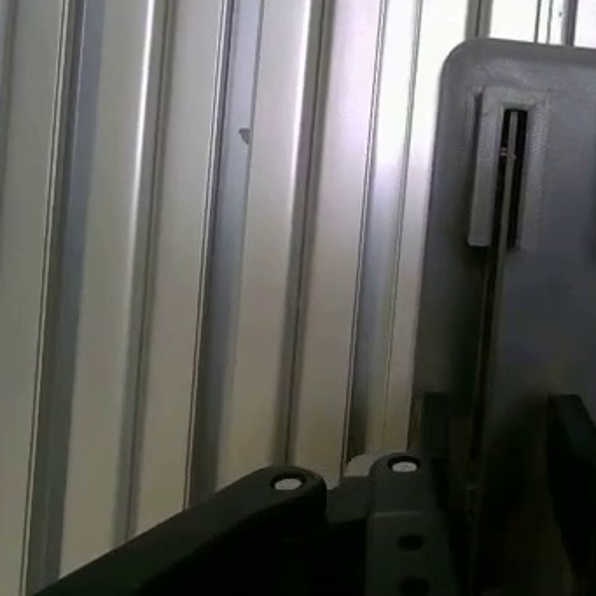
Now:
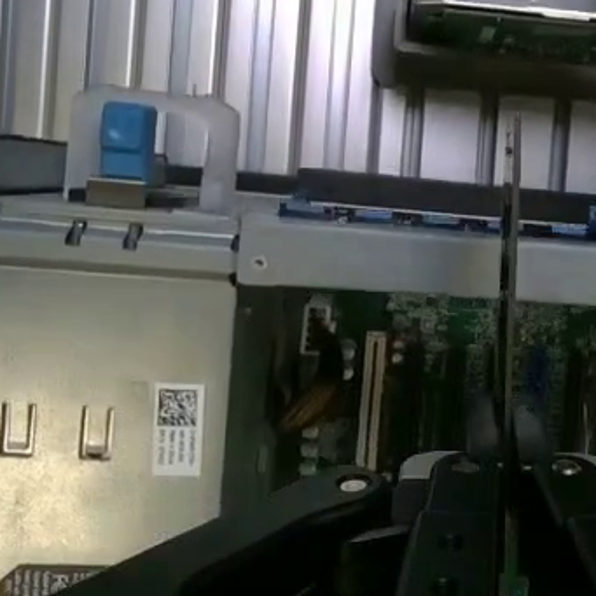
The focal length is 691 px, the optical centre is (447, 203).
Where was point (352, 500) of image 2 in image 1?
on the gripper
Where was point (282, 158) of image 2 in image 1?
out of view
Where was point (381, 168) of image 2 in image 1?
out of view
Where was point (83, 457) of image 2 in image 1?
out of view
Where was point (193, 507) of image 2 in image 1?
out of view
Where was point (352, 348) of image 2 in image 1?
out of view
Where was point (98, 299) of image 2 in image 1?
out of view
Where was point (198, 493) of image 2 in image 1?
out of view
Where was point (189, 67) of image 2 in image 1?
out of view
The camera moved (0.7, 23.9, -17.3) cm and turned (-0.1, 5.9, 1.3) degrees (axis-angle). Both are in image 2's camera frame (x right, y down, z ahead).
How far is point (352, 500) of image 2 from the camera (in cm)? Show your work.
In image 1: it moves with the camera, so can't triangulate
Depth ~ 9.6 cm
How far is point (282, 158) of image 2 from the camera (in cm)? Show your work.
In image 1: out of view, so can't triangulate
Depth ~ 35.0 cm
